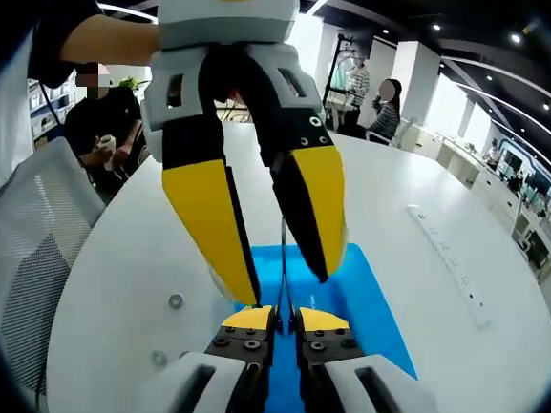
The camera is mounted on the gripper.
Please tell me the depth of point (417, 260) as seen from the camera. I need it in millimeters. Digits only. 245
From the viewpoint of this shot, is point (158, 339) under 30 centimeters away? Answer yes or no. yes
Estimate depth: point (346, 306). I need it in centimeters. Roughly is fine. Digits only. 18
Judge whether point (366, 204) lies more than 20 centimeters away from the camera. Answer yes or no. yes
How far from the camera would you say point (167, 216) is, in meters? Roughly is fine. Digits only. 0.26
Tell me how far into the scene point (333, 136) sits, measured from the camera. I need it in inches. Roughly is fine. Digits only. 27
